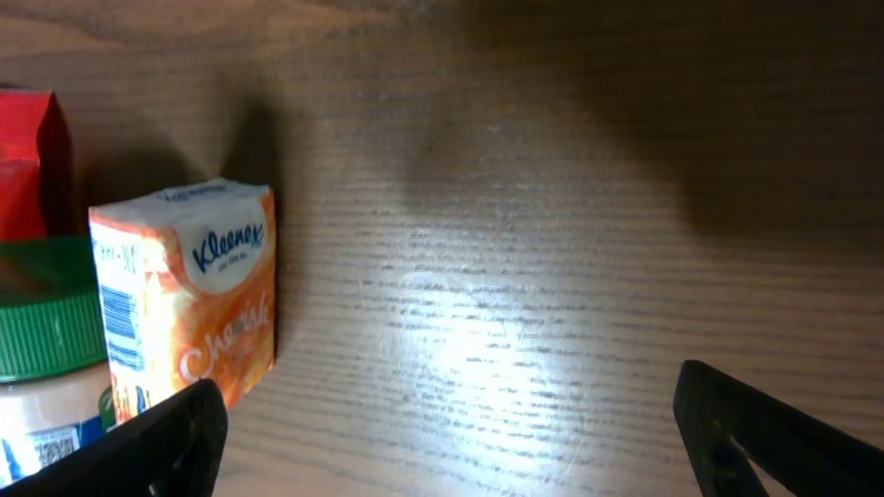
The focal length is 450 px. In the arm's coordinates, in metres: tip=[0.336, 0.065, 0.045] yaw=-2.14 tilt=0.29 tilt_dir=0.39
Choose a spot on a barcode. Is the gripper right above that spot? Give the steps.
Barcode: pixel (118, 301)
Where the gripper would land: (480, 307)
Gap right in the picture: about -0.089 m
Gap up in the picture: about 0.013 m
Picture right, in the arm's axes = (cos(yaw), sin(yaw)) = (cos(-2.14), sin(-2.14)) = (-0.539, -0.842)
Picture up, in the arm's axes = (-sin(yaw), cos(yaw)) = (0.842, -0.539)
Move = gap right * picture right + gap up * picture up = -0.089 * (-0.539, -0.842) + 0.013 * (0.842, -0.539) = (0.059, 0.068) m
Target = tip + move = (0.336, 0.065) + (0.059, 0.068) = (0.395, 0.133) m
Distance to move = sqrt(0.059^2 + 0.068^2) = 0.090 m
Lined up (within 0.02 m)? 0.090 >= 0.02, so no
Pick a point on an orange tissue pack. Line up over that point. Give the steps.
Orange tissue pack: pixel (185, 239)
Where the gripper would land: (480, 307)
Gap right in the picture: about -0.071 m
Gap up in the picture: about 0.029 m
Picture right, in the arm's axes = (cos(yaw), sin(yaw)) = (cos(-2.14), sin(-2.14)) = (-0.539, -0.842)
Picture up, in the arm's axes = (-sin(yaw), cos(yaw)) = (0.842, -0.539)
Move = gap right * picture right + gap up * picture up = -0.071 * (-0.539, -0.842) + 0.029 * (0.842, -0.539) = (0.063, 0.044) m
Target = tip + move = (0.336, 0.065) + (0.063, 0.044) = (0.399, 0.109) m
Distance to move = sqrt(0.063^2 + 0.044^2) = 0.077 m
Lined up already (within 0.02 m)? 0.077 >= 0.02, so no
